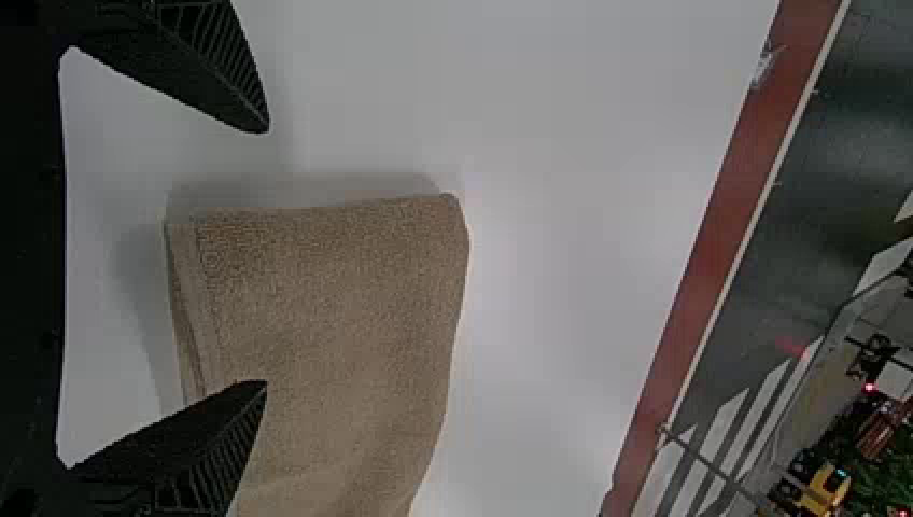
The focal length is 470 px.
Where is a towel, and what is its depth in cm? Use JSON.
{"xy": [317, 289], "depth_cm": 25.5}
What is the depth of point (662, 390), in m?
3.19
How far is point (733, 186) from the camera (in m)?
2.55
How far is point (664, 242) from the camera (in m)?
0.51
